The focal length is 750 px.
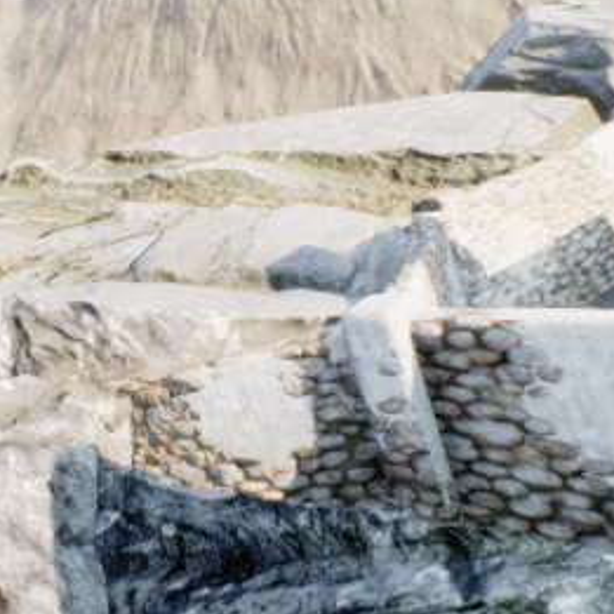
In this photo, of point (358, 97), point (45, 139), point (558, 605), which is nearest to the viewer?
point (558, 605)

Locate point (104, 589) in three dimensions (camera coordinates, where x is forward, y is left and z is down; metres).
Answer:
(6.90, 1.85, 2.48)

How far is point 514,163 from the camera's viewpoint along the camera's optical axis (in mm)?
18360

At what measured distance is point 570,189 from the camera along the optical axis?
1579 cm

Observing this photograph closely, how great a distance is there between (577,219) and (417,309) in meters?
8.77

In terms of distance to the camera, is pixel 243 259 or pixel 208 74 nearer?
pixel 243 259

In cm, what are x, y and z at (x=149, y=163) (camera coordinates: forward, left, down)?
(1904, 417, -379)

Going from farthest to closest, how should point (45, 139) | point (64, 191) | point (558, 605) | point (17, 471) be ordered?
point (45, 139), point (64, 191), point (17, 471), point (558, 605)

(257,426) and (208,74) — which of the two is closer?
(257,426)

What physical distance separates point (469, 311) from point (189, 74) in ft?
181

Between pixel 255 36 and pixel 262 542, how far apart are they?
55452 millimetres

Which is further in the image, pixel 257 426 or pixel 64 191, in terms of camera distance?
pixel 64 191

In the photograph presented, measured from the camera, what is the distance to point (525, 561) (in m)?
6.71

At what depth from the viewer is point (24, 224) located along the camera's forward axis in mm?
16088

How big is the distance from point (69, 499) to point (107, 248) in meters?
8.47

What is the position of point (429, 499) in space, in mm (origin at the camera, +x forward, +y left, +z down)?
(8669, -1211, 1979)

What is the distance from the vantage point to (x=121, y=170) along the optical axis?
62.2ft

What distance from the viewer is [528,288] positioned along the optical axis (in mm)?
15043

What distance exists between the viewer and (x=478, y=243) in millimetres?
14198

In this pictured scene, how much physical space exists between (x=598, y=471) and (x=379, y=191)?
1162 centimetres

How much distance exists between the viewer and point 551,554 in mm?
6774

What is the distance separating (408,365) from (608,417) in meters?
1.84

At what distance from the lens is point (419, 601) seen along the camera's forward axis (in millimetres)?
6347
